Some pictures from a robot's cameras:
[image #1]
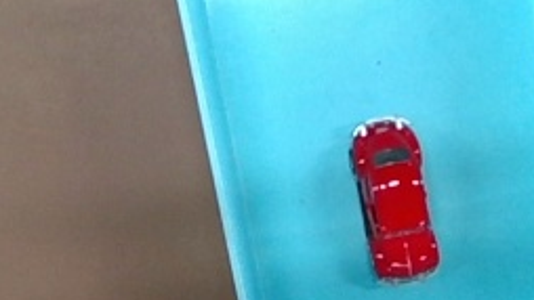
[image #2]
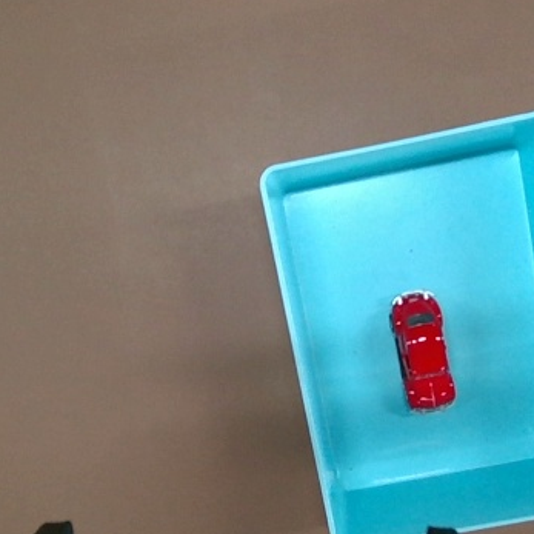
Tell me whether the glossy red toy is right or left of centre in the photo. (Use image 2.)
right
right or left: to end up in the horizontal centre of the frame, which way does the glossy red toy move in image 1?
left
